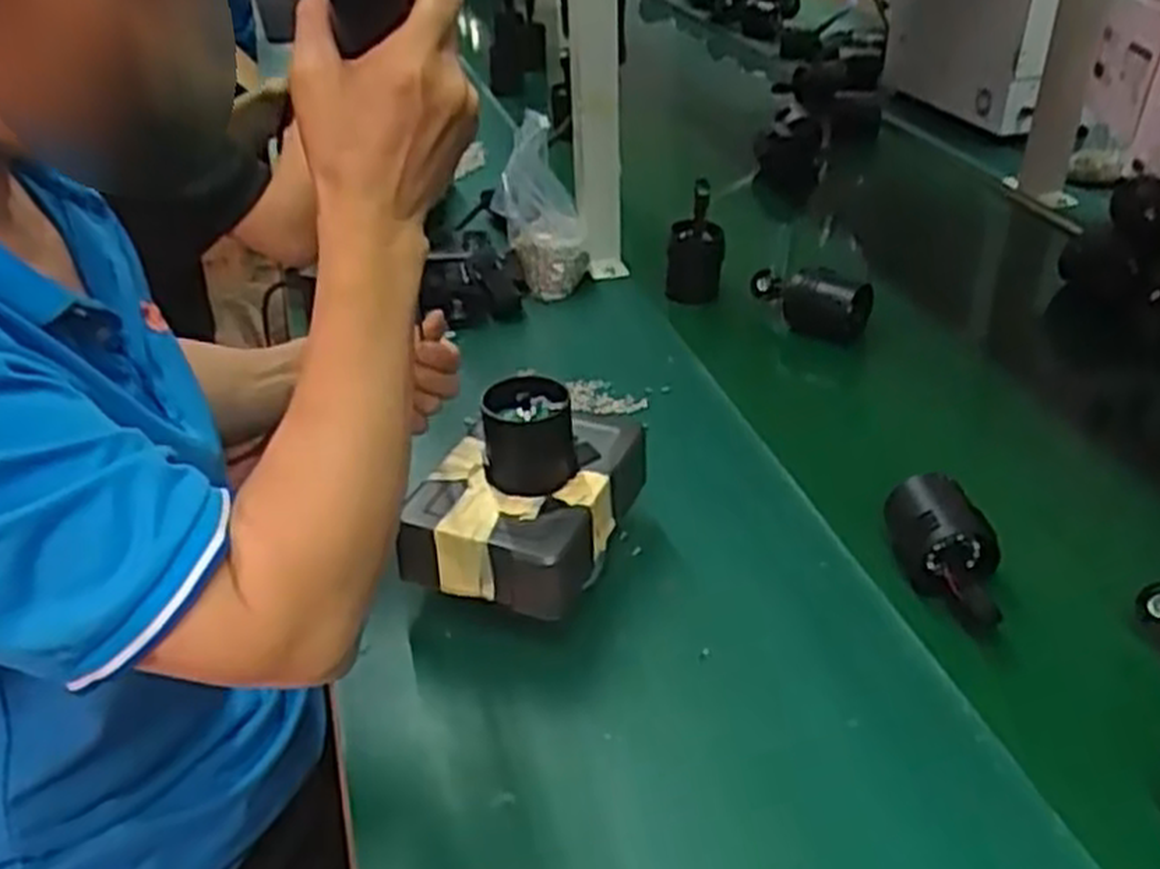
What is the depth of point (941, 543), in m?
0.631
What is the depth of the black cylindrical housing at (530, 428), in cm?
62.4
